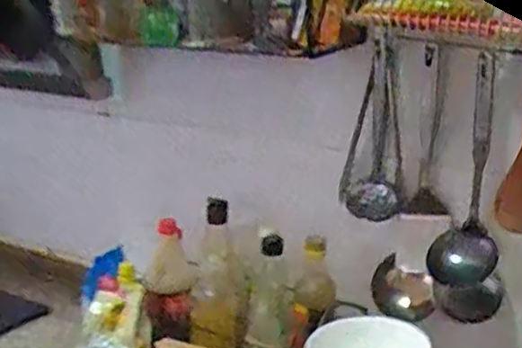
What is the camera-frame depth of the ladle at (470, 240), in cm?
84.2
